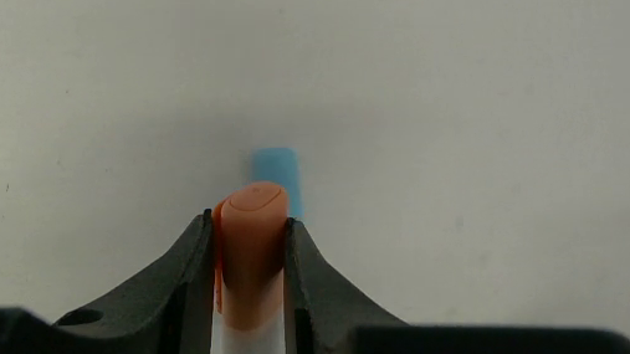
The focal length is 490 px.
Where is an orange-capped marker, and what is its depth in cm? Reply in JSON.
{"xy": [251, 217], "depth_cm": 13.4}
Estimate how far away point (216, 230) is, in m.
0.139
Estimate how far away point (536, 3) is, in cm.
35.3
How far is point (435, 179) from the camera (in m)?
0.317
